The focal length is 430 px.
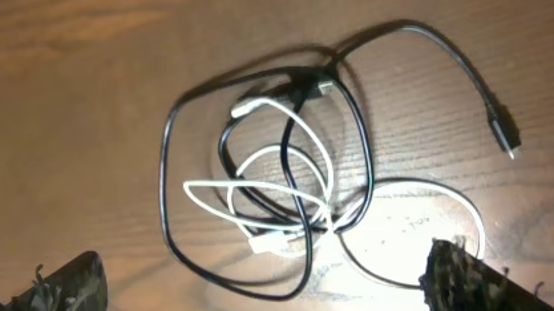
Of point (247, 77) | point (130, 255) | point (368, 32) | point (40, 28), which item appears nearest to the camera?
point (368, 32)

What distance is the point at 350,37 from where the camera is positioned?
0.864 ft

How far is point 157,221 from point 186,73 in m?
0.124

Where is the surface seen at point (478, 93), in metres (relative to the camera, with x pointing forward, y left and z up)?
(0.258, -0.119, 0.037)

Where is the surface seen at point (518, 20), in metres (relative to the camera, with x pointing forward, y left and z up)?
(0.241, -0.133, 0.075)

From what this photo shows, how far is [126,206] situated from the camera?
34.5 centimetres

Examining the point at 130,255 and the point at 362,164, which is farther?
the point at 130,255

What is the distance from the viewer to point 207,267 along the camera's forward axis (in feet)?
1.136

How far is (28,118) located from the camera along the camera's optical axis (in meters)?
0.339

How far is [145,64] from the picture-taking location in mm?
300

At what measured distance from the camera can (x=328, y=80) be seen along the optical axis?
0.271 m

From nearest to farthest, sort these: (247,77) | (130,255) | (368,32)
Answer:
1. (368,32)
2. (247,77)
3. (130,255)

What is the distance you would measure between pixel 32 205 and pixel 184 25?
0.218 meters

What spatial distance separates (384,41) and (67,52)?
0.748 ft

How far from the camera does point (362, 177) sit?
29.2 centimetres

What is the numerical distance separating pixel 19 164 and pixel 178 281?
0.555ft

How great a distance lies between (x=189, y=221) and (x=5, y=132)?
176 millimetres

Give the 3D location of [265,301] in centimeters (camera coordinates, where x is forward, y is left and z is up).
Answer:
(34.4, 1.0, -11.4)

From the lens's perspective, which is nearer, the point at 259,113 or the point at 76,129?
the point at 259,113

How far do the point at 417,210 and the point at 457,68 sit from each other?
95mm

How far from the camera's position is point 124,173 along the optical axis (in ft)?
1.099

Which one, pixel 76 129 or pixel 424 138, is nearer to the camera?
pixel 424 138

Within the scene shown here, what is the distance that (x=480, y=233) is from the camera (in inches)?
11.28
